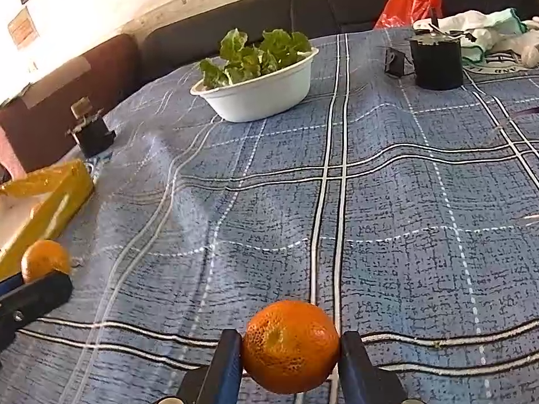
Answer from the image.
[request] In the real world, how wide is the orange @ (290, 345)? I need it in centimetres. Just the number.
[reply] 3.2
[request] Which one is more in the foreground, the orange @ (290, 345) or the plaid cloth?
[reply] orange
